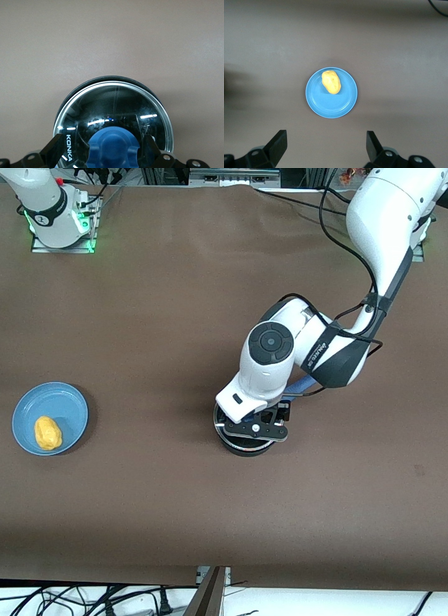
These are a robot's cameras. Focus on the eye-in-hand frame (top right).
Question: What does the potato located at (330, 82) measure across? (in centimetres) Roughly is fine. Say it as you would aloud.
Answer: Six centimetres

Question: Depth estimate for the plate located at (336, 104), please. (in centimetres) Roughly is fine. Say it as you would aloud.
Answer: Fifty-four centimetres

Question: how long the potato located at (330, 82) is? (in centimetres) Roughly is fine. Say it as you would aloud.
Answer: Nine centimetres

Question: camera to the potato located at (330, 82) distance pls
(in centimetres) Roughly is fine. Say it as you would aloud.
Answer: Forty-eight centimetres

